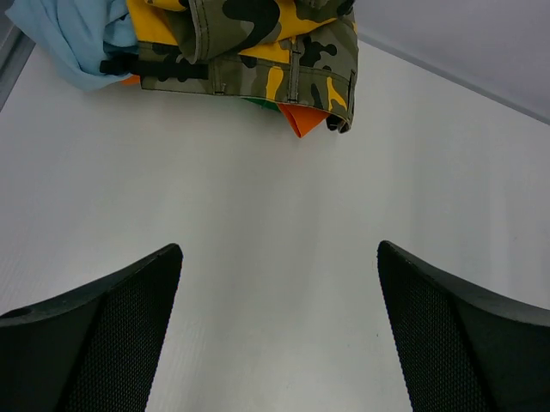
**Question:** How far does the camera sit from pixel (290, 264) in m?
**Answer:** Approximately 0.465 m

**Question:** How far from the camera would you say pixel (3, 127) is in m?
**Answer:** Approximately 0.394 m

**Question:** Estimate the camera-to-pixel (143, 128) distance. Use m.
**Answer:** Approximately 0.445 m

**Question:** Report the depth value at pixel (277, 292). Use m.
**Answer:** Approximately 0.450 m

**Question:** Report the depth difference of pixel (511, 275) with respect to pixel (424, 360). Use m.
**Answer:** Approximately 0.488 m

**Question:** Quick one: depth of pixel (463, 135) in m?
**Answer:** Approximately 0.635 m

